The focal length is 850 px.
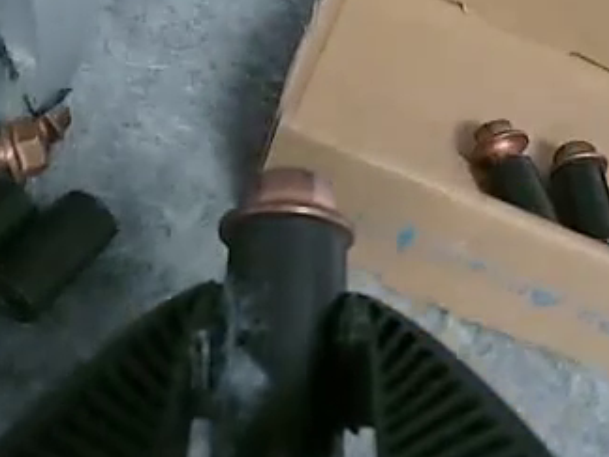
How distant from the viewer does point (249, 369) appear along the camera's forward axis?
121 mm

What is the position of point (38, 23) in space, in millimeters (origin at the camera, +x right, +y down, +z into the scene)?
(-62, -47, 195)

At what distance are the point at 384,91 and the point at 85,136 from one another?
0.362 ft

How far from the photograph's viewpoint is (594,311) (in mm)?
244

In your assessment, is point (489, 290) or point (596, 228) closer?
point (489, 290)

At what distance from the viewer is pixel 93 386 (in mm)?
102

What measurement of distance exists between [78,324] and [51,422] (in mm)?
138

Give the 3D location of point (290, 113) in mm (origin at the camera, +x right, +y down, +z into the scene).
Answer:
(-4, -31, 226)

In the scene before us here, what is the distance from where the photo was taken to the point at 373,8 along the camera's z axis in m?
0.335

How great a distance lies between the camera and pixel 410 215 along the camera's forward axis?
0.234 meters

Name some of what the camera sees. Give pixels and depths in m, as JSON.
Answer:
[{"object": "cardboard box", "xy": [448, 100], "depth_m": 0.317}]

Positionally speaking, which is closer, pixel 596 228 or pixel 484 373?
pixel 484 373

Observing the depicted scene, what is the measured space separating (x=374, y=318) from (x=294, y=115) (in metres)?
0.112

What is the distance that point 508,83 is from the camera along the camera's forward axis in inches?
13.05

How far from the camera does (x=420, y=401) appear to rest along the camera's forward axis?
0.105 m

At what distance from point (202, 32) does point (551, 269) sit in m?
0.150

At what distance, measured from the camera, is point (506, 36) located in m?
0.349
